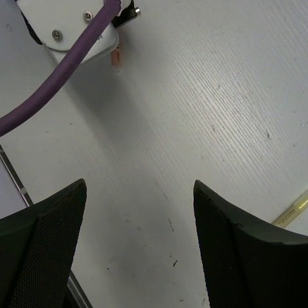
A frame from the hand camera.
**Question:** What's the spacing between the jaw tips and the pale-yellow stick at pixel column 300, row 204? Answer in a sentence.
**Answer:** From the fingertips, the distance to the pale-yellow stick at pixel column 300, row 204 comes to 22 cm.

